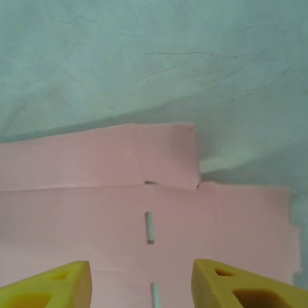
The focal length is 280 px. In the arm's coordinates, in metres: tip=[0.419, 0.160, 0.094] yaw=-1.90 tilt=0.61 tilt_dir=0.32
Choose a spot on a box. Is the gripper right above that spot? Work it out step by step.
Box: at (90, 205)
Spot straight below the gripper: (191, 230)
Gap right in the picture ≈ -0.071 m
Gap up in the picture ≈ 0.012 m
Picture right, in the arm's axes = (cos(yaw), sin(yaw)) = (cos(-1.90), sin(-1.90)) = (-0.323, -0.946)
Picture up, in the arm's axes = (-sin(yaw), cos(yaw)) = (0.946, -0.323)
Move = gap right · picture right + gap up · picture up = -0.071 · (-0.323, -0.946) + 0.012 · (0.946, -0.323) = (0.034, 0.063) m
Goal = tip + move = (0.419, 0.160) + (0.034, 0.063) = (0.453, 0.223) m
Distance to move = √(0.034² + 0.063²) = 0.072 m
Lined up (within 0.02 m)? 0.072 ≥ 0.02, so no
